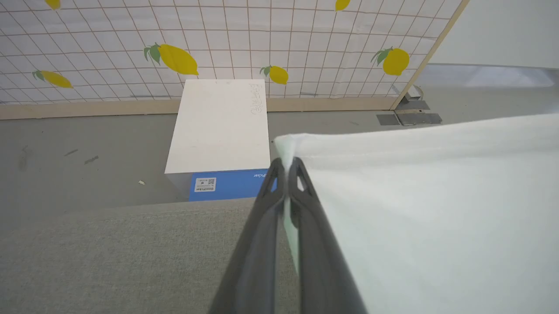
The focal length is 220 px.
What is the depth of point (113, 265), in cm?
17.5
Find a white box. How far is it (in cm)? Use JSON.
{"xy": [218, 159], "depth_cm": 47.2}
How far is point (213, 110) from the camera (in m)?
0.547
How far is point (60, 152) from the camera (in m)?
0.619
